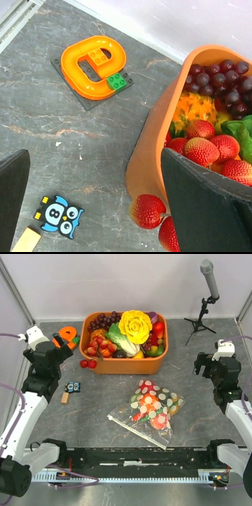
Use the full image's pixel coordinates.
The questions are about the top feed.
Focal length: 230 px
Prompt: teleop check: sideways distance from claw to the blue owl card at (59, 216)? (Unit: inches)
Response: left: 2.2 in

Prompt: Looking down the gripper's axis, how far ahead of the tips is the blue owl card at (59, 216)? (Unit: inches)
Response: 1.3 in

